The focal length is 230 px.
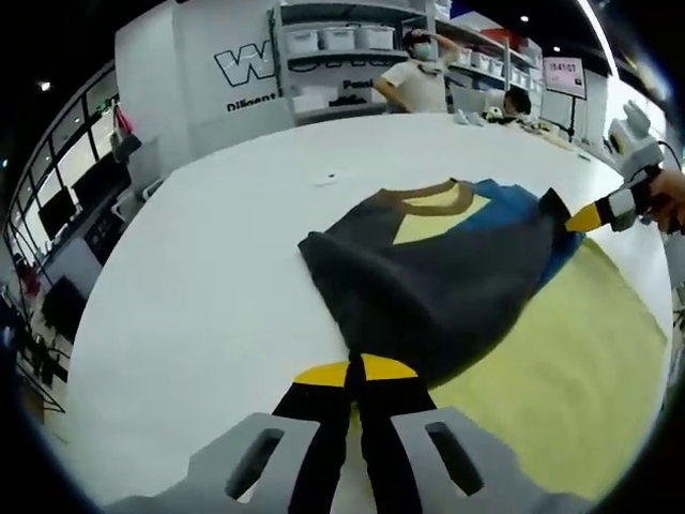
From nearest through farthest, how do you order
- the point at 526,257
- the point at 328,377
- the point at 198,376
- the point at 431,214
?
the point at 328,377, the point at 198,376, the point at 526,257, the point at 431,214

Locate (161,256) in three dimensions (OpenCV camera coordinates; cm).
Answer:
(-26.2, -0.1, 23.9)

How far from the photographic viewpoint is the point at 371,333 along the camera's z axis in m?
0.133

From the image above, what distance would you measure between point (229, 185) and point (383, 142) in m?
0.346

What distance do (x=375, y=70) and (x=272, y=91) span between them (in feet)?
4.140

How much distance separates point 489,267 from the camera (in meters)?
0.161

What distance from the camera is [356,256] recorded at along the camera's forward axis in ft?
0.530

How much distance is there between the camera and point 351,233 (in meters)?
0.217

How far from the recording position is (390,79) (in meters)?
1.220

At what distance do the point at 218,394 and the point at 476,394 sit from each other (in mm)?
165

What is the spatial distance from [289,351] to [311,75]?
8.844ft

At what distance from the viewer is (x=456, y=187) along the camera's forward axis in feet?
0.900

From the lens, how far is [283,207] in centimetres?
28.3

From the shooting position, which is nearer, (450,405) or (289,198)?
(450,405)

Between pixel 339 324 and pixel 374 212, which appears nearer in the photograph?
pixel 339 324

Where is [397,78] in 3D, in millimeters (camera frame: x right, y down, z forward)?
(351, -1252, 1206)

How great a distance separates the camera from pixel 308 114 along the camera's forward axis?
1621 mm
